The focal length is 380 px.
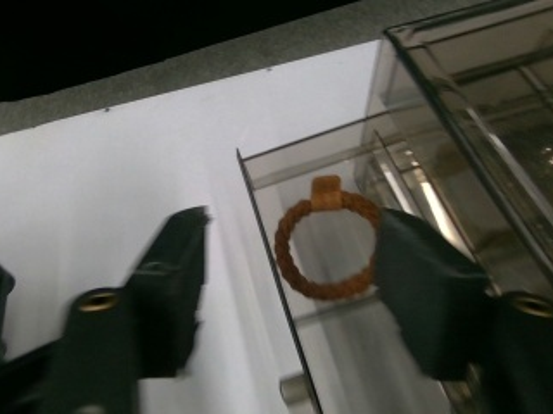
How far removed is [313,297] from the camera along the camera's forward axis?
16.2cm

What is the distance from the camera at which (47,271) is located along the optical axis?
0.22m

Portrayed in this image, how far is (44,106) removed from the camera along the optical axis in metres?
1.15

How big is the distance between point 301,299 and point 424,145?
104mm

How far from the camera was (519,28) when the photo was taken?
0.501 ft

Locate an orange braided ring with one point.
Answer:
[325,247]

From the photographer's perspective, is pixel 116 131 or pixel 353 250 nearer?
pixel 353 250

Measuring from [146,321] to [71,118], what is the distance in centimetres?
25.4

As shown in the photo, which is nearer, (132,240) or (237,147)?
(132,240)

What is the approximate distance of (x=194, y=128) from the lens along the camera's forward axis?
26.5 cm

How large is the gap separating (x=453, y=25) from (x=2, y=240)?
0.28 metres

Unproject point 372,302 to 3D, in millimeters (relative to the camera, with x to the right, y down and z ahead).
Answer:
(50, 51, 202)

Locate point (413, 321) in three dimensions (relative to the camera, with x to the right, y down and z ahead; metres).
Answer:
(0.029, 0.024, 0.082)

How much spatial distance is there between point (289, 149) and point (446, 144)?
68 mm

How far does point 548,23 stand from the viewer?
15.6 centimetres

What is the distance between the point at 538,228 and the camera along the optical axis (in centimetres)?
10.8

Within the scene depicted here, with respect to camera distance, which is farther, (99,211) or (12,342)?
(99,211)

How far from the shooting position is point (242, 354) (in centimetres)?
19.4
